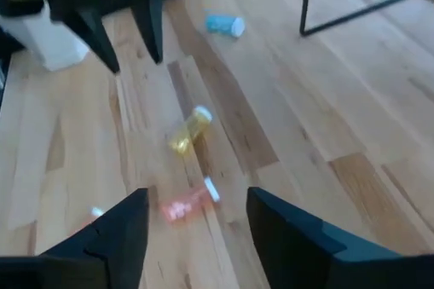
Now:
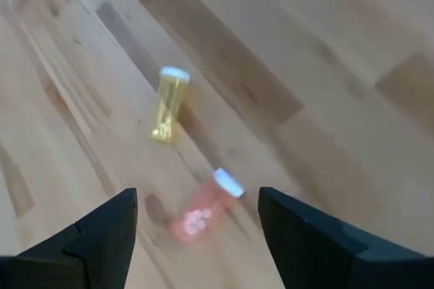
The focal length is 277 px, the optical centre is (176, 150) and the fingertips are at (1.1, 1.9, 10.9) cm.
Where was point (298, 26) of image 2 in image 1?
[291, 114]
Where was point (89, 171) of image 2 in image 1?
[115, 156]
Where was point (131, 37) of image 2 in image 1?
[183, 85]
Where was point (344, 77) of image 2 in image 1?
[310, 152]
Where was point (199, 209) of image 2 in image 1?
[183, 203]
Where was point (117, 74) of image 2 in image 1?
[163, 103]
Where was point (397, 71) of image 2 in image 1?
[344, 159]
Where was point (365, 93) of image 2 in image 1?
[321, 165]
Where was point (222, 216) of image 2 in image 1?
[198, 212]
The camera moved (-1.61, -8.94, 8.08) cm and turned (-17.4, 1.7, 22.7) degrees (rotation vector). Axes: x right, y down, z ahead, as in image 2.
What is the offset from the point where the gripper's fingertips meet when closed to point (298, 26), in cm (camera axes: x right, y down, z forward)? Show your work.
In image 1: (291, 114)
Lens distortion: small
With the camera's turn undone = (291, 114) rotated by (17.4, -1.7, -22.7) degrees = (252, -21)
Shift in y = -21 − 26 = -47 px
Pixels from centre = -21 − 150 = -171 px
Depth = (focal length × move down − pixels from centre × move ahead) ÷ shift = (277 × (-8.94) − (-171) × 8.08) ÷ (-47) = (-2476.38 − (-1381.68)) ÷ (-47) = -1094.7 ÷ (-47) = 23.3 cm
Right of the camera ≈ 10.4 cm
Down from the camera ≈ -10.6 cm
From the fingertips = (right, down, depth) − fingertips = (10.4, -10.6, 23.3) − (1.1, 1.9, 10.9) = (9.3, -12.5, 12.4) cm
Would closing now pinch that exact spot? no
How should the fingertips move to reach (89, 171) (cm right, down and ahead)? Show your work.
In image 1: (115, 156)
Lens distortion: small
With the camera's turn undone = (115, 156) rotated by (17.4, -1.7, -22.7) degrees = (95, 98)
Shift in y = 98 − 171 = -73 px
Pixels from centre = 98 − 150 = -52 px
Depth = (focal length × move down − pixels from centre × move ahead) ÷ shift = (277 × (-8.94) − (-52) × 8.08) ÷ (-73) = (-2476.38 − (-420.16)) ÷ (-73) = -2056.22 ÷ (-73) = 28.2 cm
Right of the camera = (x − centre x) × depth ÷ focal length = (89 − 176) × 28.2 ÷ 277 = -8.9 cm
Down from the camera = (y − centre y) × depth ÷ focal length = (171 − 150) × 28.2 ÷ 277 = 2.1 cm
From the fingertips = (right, down, depth) − fingertips = (-8.9, 2.1, 28.2) − (1.1, 1.9, 10.9) = (-10.0, 0.2, 17.3) cm
Would closing now pinch that exact spot? no
